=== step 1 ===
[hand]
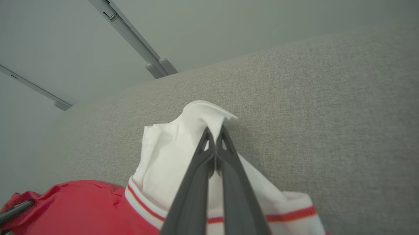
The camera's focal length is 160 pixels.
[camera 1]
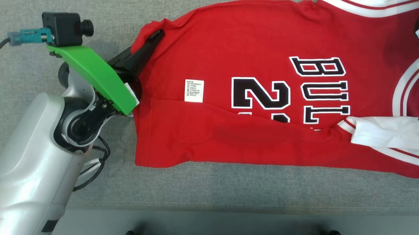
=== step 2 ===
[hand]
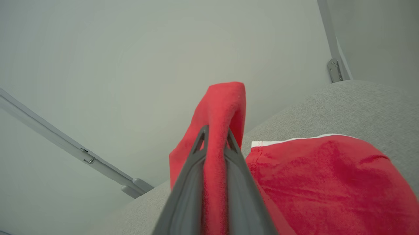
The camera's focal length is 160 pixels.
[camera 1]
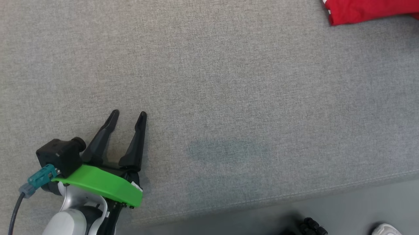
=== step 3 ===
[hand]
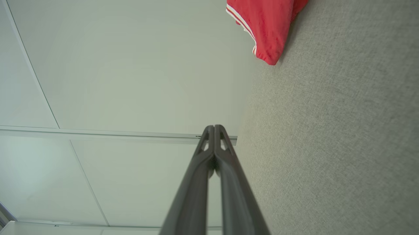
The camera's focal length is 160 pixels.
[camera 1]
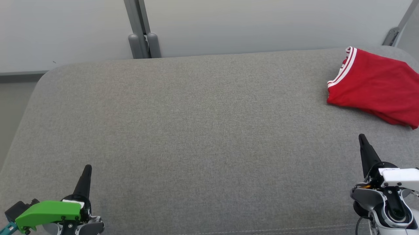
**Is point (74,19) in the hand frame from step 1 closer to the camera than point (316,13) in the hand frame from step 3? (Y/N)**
N

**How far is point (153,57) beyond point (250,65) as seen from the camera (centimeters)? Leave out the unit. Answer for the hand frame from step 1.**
39.8

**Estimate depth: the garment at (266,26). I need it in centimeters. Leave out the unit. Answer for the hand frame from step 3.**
20.3

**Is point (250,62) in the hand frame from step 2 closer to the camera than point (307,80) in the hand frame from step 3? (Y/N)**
N

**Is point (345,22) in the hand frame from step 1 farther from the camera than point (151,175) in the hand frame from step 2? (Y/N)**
N

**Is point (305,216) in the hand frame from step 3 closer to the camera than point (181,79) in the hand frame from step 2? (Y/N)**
Y

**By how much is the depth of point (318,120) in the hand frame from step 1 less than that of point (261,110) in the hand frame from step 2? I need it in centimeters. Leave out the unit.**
45.6

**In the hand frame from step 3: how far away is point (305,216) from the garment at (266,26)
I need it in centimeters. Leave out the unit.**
22.8

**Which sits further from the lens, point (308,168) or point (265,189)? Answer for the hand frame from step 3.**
point (265,189)

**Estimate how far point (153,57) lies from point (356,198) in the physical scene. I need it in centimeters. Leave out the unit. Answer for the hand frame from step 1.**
63.6

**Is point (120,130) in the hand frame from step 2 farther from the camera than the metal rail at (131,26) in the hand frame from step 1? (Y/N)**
Y

